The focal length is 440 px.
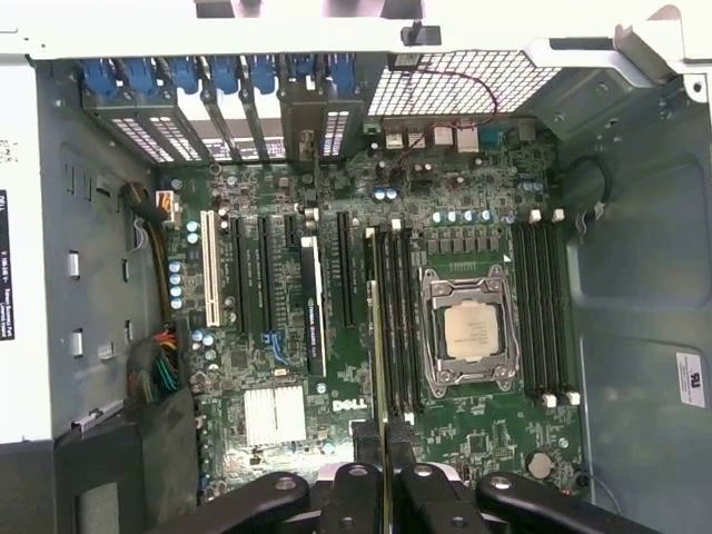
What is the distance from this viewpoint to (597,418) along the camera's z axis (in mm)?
346

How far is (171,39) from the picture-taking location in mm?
192

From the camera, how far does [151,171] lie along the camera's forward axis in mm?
328

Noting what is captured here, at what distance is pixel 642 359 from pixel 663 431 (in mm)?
46

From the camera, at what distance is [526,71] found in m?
0.266

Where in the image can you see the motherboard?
(279,335)

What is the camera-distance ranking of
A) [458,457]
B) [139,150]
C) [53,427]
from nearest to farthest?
1. [53,427]
2. [139,150]
3. [458,457]

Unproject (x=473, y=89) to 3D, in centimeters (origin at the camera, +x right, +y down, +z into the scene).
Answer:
(7.6, -11.9, 28.5)

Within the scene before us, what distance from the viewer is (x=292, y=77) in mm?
238

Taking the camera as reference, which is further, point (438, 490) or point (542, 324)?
point (542, 324)

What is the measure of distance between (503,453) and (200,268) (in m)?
0.282

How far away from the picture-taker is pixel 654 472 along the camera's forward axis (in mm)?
291

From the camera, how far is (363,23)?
0.203m

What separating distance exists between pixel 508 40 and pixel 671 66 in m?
0.089

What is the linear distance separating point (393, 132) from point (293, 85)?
4.77 inches

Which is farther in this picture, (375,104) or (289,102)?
(375,104)

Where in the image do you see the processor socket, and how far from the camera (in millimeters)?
(467, 329), 350 millimeters

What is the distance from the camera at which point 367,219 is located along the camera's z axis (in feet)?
1.153

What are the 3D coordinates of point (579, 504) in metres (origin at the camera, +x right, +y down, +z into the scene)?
(0.051, 0.052, 0.098)
